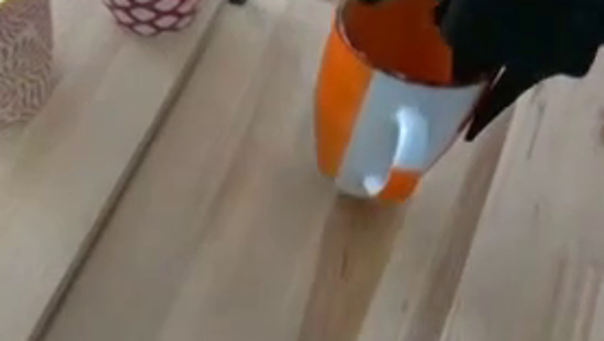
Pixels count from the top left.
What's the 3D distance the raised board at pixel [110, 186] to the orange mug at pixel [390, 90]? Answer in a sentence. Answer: The actual distance between the raised board at pixel [110, 186] and the orange mug at pixel [390, 90] is close to 16.1 cm.
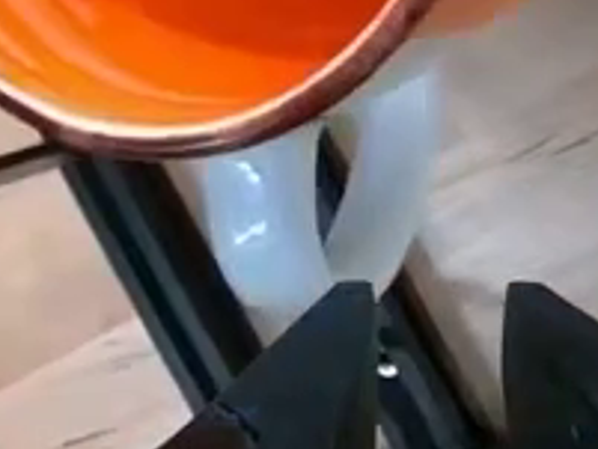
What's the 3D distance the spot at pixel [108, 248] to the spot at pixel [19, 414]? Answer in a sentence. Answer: The actual distance between the spot at pixel [108, 248] and the spot at pixel [19, 414] is close to 9.5 cm.
